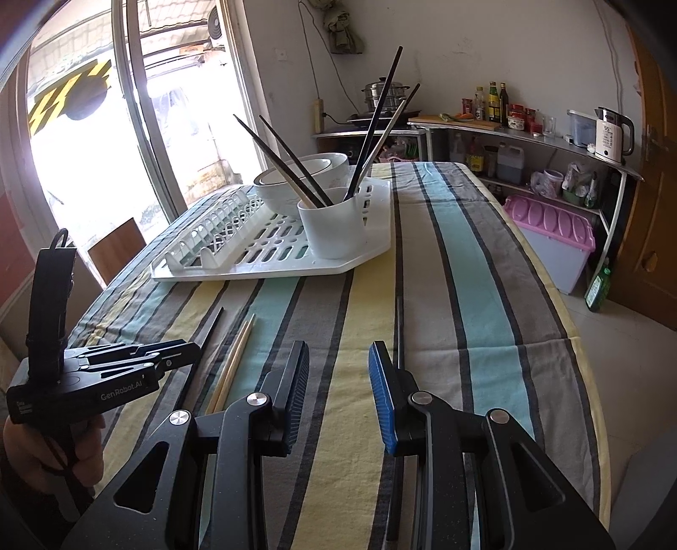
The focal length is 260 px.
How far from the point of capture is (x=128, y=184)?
915mm

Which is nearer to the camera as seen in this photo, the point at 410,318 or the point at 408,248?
the point at 410,318

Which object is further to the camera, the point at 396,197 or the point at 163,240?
the point at 163,240

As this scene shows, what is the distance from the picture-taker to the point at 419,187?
1.439ft

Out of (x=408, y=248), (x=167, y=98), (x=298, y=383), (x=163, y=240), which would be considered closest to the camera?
(x=298, y=383)

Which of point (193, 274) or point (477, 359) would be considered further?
point (193, 274)

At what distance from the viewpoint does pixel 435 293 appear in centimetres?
23.5

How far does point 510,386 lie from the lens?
148mm

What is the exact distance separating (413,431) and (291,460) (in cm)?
11.5

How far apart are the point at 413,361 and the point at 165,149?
1376 mm

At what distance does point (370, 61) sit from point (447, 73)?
547 mm

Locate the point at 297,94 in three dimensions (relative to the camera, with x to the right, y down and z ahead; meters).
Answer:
(-0.234, -1.137, 1.254)

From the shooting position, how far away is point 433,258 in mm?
275

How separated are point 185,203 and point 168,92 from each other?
1.399 meters

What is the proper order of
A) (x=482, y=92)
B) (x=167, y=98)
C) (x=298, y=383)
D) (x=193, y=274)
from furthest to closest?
1. (x=167, y=98)
2. (x=482, y=92)
3. (x=193, y=274)
4. (x=298, y=383)

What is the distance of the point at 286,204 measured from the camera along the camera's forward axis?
358 mm

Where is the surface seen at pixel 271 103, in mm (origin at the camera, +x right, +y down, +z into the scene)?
(-365, -1022, 1180)

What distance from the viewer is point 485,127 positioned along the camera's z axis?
0.881 meters

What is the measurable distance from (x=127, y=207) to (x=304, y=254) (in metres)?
1.249

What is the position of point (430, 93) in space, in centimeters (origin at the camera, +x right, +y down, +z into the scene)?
(59.2, -119.8, 123.8)

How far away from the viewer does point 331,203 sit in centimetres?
29.6

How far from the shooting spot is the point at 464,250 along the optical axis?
10.86 inches

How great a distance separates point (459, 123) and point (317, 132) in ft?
2.916
